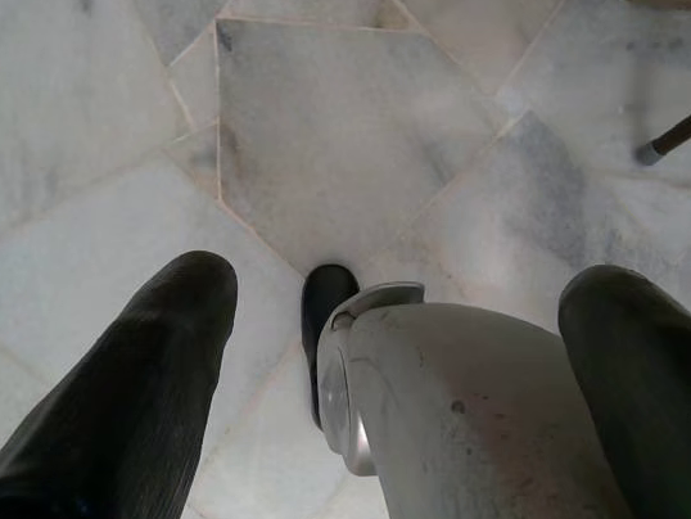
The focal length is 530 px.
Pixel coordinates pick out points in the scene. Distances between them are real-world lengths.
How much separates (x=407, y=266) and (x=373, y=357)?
45.4 centimetres

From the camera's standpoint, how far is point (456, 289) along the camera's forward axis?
629 millimetres

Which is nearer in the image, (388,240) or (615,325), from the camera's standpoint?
(615,325)

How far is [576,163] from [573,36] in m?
0.15

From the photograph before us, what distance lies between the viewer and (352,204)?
24.38 inches

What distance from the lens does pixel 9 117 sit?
60.3 centimetres

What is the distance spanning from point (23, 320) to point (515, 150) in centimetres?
60.8

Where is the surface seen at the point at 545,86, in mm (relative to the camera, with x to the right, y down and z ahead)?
(243, -210, 630)

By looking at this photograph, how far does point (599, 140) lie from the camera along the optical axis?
636mm

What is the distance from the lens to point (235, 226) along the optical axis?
613mm

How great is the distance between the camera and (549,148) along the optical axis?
0.63 m

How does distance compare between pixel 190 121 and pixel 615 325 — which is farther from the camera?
pixel 190 121

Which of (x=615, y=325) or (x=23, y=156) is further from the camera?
(x=23, y=156)

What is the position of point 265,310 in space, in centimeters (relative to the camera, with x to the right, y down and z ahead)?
(-9.3, 5.9, 61.5)

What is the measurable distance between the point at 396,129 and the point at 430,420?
1.768 feet

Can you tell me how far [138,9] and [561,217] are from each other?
55.3 cm

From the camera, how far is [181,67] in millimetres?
608

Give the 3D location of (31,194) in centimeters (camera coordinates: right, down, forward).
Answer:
(-35.6, -7.4, 60.5)

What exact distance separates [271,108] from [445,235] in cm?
25.2

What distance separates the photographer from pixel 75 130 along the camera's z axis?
1.986 feet

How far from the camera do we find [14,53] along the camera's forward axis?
0.60m
